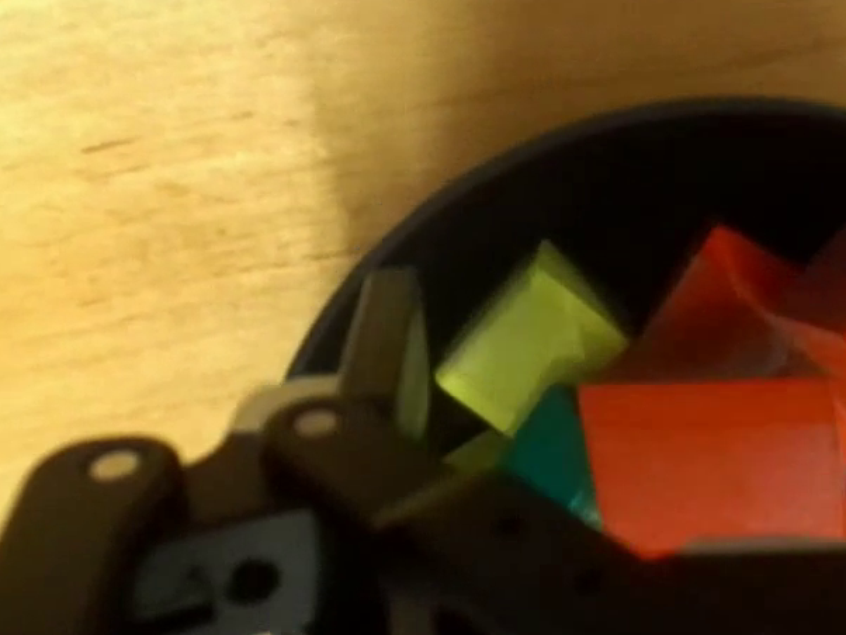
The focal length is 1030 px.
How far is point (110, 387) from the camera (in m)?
0.257
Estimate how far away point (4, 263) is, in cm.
24.9
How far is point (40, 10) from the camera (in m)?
0.234
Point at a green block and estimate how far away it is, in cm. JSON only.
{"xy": [552, 446], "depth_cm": 20.5}
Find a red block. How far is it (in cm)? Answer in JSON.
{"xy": [716, 462], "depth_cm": 18.6}
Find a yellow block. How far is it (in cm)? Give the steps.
Pixel: (527, 339)
Edges: (468, 410), (588, 289)
Apparent span = sqrt((588 - 468)**2 + (410 - 289)**2) = 170 px
Physical span ~ 3.6 cm
Distance = focal length * physical span / apparent span = 1030 * 3.6 / 170 = 21.8 cm
